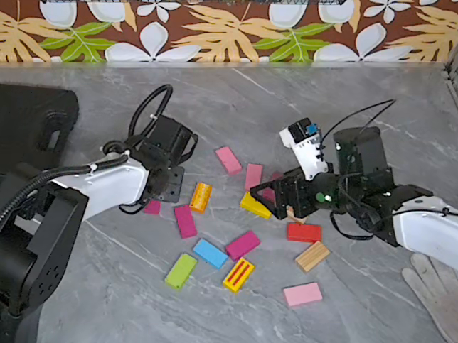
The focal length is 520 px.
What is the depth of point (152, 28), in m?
1.195
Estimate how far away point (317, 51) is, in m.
1.246
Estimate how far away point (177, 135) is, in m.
0.823
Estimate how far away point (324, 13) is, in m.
1.158
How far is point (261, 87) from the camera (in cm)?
118.9
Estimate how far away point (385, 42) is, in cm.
121.9
